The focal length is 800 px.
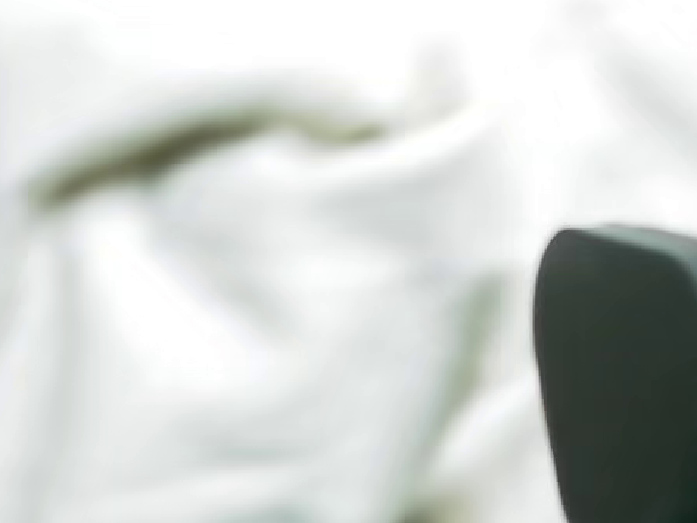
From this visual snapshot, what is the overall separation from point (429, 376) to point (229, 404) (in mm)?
44

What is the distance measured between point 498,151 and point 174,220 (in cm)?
7.6

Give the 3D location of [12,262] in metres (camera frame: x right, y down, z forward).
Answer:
(-0.070, 0.000, 0.160)

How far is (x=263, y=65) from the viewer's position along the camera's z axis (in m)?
0.185

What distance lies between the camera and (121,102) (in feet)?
0.572

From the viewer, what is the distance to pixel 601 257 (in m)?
0.085

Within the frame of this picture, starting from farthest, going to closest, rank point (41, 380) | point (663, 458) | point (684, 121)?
point (684, 121) > point (41, 380) > point (663, 458)

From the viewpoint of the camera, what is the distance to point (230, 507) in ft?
0.521

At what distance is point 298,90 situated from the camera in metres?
0.185

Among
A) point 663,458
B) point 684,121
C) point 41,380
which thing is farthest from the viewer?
point 684,121

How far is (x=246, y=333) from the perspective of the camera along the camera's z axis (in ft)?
0.553

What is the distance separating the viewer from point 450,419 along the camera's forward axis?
175 mm

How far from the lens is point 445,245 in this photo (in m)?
0.184

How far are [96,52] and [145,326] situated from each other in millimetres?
63

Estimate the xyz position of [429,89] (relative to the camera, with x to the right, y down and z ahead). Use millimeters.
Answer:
(17, -39, 193)

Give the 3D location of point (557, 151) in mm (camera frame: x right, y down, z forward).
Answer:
(47, -25, 197)

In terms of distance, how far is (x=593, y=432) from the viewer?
8.5 cm

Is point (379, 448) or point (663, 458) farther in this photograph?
point (379, 448)

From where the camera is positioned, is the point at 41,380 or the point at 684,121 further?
the point at 684,121

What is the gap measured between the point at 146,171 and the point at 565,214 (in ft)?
0.312
